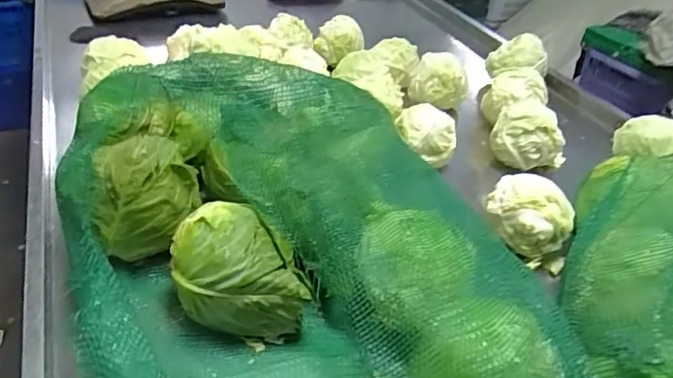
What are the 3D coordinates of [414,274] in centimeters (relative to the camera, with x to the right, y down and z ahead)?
(8.7, 9.5, 61.0)

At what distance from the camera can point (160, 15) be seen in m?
1.545

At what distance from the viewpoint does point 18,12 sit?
230.4 centimetres

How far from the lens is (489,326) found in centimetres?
54.0

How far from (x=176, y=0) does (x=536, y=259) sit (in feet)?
4.144

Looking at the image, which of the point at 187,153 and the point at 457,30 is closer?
the point at 187,153

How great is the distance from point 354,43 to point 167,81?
0.576 metres

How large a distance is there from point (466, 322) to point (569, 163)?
2.608ft

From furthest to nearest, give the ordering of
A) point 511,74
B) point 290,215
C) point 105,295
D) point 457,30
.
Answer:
point 457,30
point 511,74
point 290,215
point 105,295

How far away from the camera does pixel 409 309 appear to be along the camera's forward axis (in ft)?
1.981

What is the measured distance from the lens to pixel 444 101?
119.6cm

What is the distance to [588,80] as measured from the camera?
98.66 inches

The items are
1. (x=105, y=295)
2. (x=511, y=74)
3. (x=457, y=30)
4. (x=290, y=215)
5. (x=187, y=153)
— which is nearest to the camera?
(x=105, y=295)

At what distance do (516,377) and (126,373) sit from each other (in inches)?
14.62

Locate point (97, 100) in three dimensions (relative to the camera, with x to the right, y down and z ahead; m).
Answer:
(-0.350, -0.129, 0.800)

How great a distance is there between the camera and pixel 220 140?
809 millimetres

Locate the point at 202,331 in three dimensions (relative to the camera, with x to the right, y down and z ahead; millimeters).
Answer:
(-165, 175, 674)

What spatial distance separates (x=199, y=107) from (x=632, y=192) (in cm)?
63.0

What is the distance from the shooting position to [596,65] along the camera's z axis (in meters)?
2.455

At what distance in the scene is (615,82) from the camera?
96.05 inches

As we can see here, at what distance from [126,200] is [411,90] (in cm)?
74.0

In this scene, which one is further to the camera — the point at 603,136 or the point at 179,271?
the point at 603,136
